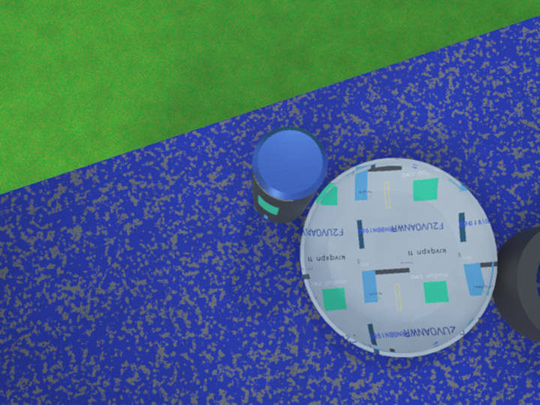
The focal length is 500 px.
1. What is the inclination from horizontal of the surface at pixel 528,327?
~90 degrees
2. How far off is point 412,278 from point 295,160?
~19.4 cm
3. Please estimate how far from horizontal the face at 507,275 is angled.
~90 degrees
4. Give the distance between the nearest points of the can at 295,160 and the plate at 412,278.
~0.4 cm
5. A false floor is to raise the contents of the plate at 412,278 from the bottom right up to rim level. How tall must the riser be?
~1.8 cm
